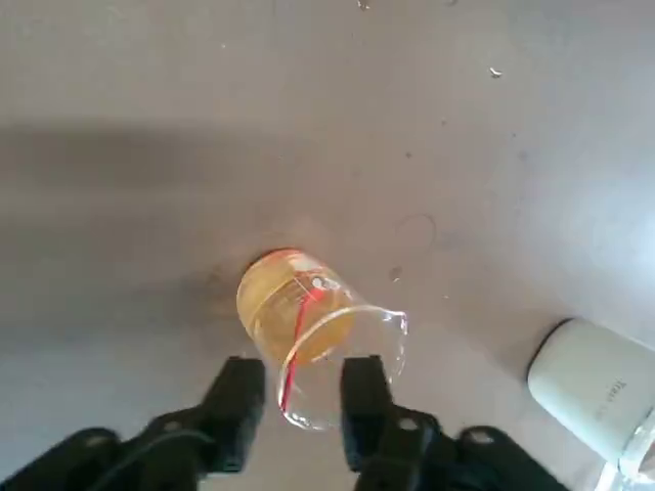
[request] Are the camera and the spot at (80, 320) more than 470 mm apart?
[reply] No.
[request] From this vantage point, how far off is the amber-orange solution? Not visible? Then just say 'missing'.
[reply] It's 223 mm away.
[request] How far does the spot at (66, 350) sit from the spot at (571, 204)?
[reply] I'd say 453 mm.
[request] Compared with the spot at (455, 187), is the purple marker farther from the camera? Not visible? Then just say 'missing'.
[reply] missing
